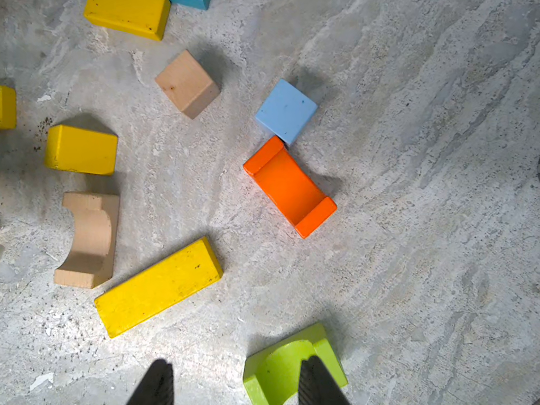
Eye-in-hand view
Q: check: width of the orange bar at <294, 193> < 1.5 cm? (Y/N)
A: N
Q: how long is the orange bar at <294, 193>
Give it in centimeters.
A: 6.0 cm
Q: depth from camera for the long yellow block at <182, 275>
Give it in centimeters.
A: 25.1 cm
